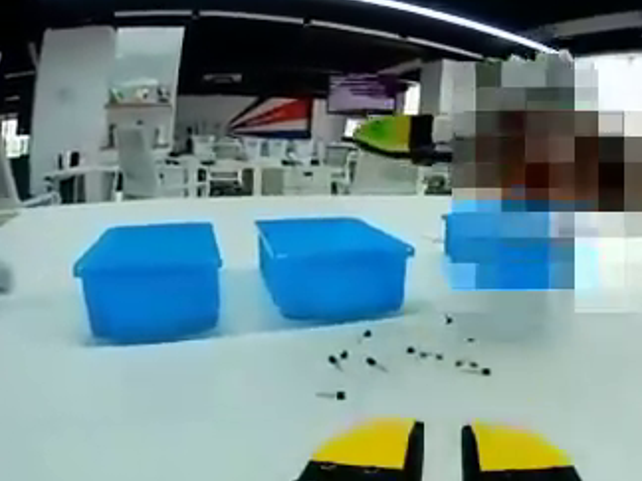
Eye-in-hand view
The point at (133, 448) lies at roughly 17.6 cm from the camera.
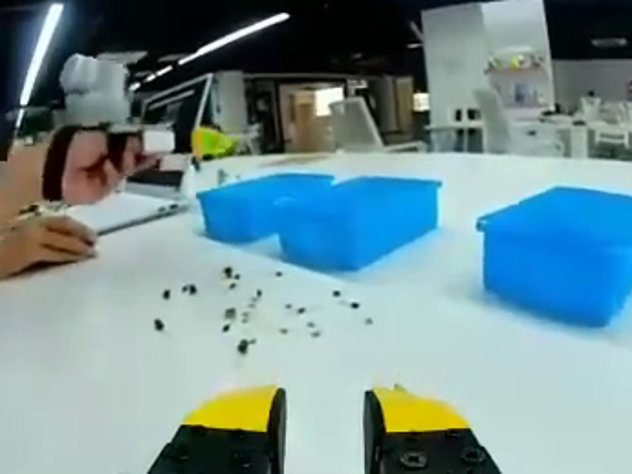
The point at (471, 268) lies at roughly 32.1 cm from the camera.
